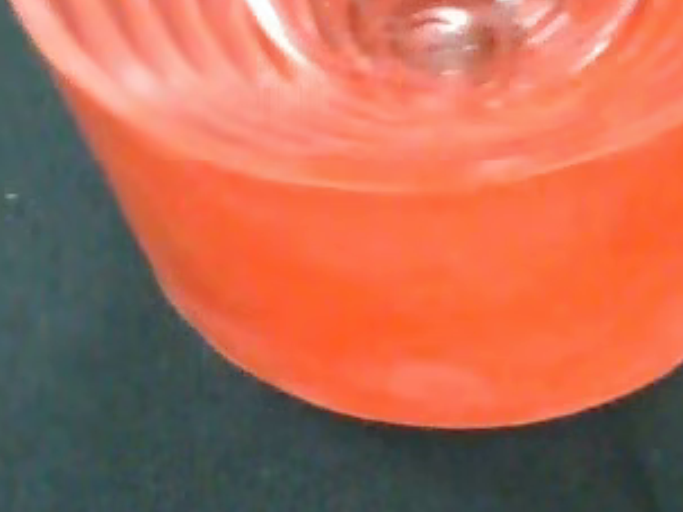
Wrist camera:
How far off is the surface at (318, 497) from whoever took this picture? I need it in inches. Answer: 6.5 inches
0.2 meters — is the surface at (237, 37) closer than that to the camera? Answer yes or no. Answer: Yes
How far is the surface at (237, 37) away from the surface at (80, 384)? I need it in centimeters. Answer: 5.1 centimeters
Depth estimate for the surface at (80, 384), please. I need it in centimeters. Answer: 17.6 centimeters
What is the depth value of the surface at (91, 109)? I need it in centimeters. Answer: 13.9 centimeters
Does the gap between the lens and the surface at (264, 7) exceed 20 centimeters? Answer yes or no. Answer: No
